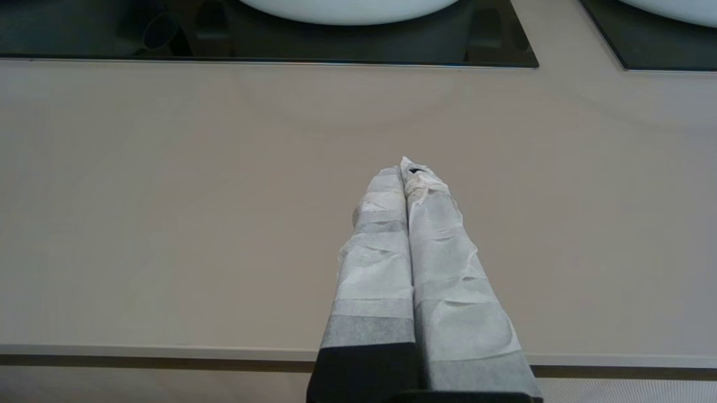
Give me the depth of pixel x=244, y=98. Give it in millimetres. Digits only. 378
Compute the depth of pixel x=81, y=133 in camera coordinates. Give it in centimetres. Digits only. 35.4
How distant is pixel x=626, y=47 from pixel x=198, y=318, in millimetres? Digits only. 448
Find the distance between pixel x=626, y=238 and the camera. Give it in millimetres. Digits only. 280
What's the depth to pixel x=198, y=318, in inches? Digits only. 10.0
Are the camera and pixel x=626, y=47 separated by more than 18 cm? Yes.
